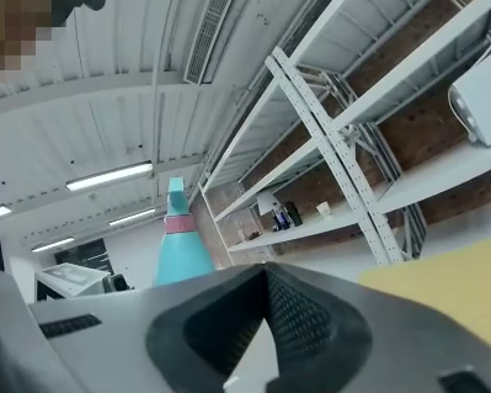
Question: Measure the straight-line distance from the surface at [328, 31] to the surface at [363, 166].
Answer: about 102.2 cm

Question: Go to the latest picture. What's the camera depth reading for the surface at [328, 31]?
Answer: about 65.2 cm

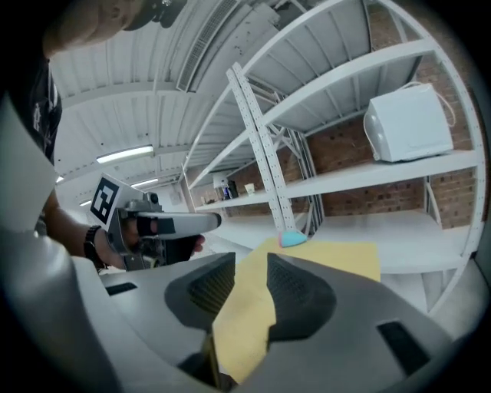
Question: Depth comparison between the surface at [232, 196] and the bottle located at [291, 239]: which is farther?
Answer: the surface at [232, 196]

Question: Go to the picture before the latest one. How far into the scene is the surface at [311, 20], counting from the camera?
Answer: about 112.0 cm

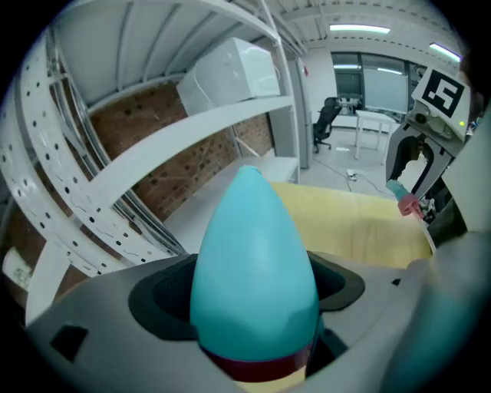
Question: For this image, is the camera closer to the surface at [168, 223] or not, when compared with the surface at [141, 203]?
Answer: no

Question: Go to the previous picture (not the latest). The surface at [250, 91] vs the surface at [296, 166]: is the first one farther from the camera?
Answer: no

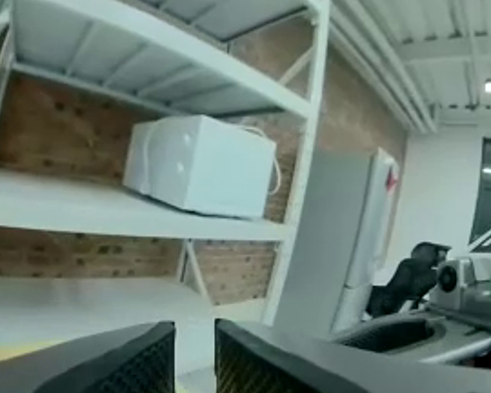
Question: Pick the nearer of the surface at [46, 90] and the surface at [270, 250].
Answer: the surface at [46, 90]

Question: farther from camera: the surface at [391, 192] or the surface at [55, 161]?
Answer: the surface at [391, 192]

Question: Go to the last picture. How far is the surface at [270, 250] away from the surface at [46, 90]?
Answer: about 174.7 cm

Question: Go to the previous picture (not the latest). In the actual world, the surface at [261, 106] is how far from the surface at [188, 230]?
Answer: about 64.8 cm

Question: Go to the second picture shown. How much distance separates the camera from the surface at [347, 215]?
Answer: about 88.3 cm

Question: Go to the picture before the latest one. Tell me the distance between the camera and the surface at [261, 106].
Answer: about 35.5 cm

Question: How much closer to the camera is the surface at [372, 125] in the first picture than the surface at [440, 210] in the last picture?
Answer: 260.7 cm

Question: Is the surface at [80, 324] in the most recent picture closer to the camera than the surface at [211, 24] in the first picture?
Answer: yes

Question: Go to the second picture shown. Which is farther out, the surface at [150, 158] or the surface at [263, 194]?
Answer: the surface at [150, 158]

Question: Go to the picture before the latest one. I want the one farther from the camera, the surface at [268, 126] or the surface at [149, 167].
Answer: the surface at [268, 126]

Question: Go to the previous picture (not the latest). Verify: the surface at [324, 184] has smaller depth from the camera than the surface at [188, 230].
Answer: no

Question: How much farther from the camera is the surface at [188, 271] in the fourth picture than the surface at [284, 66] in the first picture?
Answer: 54.2 cm

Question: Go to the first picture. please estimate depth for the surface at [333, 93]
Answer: about 119.2 cm

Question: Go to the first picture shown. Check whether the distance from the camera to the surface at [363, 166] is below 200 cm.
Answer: yes

